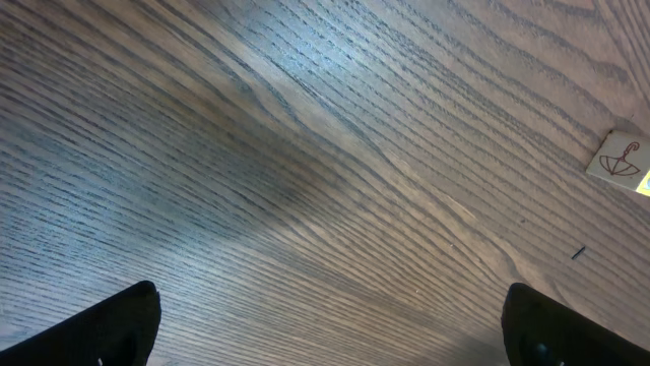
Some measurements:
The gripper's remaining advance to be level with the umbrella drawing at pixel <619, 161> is 0.115 m.
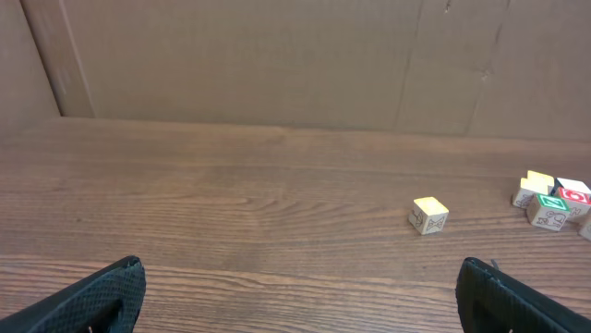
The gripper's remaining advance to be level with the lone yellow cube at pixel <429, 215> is 0.203 m.
